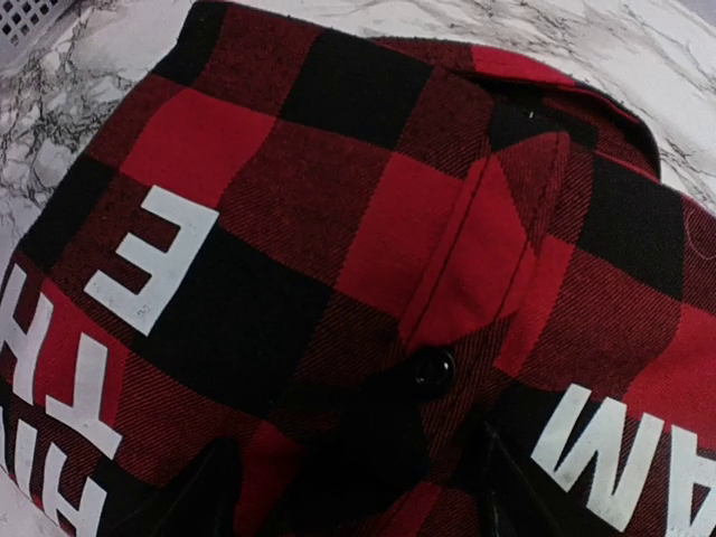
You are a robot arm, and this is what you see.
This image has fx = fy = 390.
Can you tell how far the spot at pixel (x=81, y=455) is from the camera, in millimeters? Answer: Maybe 83 millimeters.
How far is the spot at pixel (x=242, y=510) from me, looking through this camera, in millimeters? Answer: About 83 millimeters.
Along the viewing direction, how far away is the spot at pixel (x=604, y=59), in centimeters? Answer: The camera is 16 centimeters from the spot at pixel (x=604, y=59).
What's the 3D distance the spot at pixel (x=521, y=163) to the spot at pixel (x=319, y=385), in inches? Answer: Estimated: 3 inches.
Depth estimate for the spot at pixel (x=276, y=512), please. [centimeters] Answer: It's roughly 8 centimeters from the lens.
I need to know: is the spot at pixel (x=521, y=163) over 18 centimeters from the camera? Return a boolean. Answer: false
